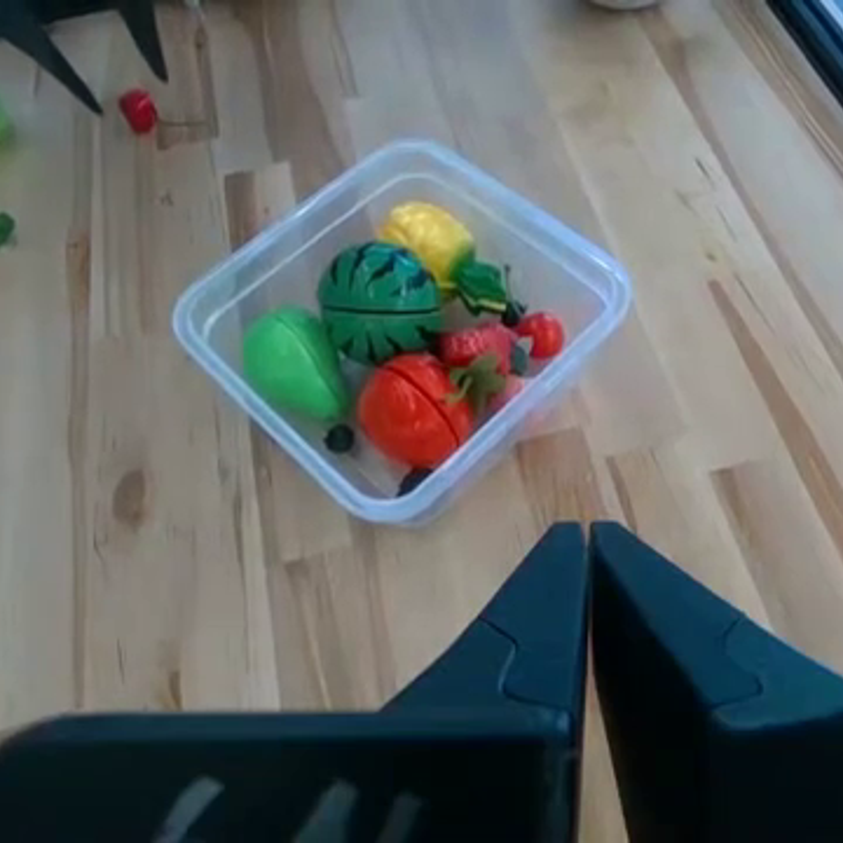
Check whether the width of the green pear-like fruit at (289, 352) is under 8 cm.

Yes

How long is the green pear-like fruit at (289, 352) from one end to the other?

I'd say 6.1 cm.

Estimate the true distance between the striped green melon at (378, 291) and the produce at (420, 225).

My estimate is 4.6 cm.

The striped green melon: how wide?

5.6 cm wide.

